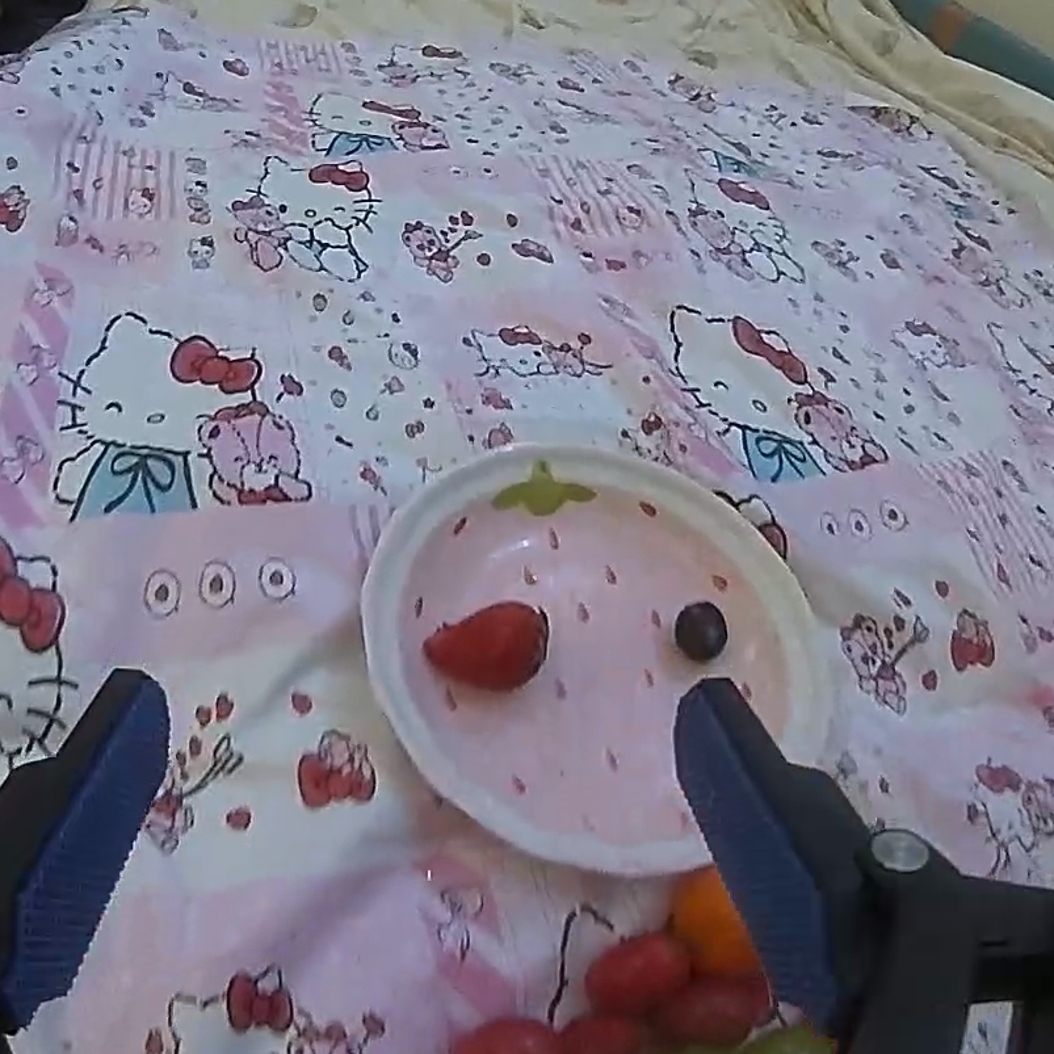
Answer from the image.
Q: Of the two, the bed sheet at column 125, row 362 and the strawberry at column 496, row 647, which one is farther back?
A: The bed sheet is further.
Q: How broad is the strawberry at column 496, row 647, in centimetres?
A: Looks like 4.3 cm.
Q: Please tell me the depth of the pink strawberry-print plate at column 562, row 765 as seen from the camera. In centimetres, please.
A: The depth is 29.2 cm.
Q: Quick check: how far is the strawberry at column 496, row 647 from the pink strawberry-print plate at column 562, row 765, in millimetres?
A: Close to 53 mm.
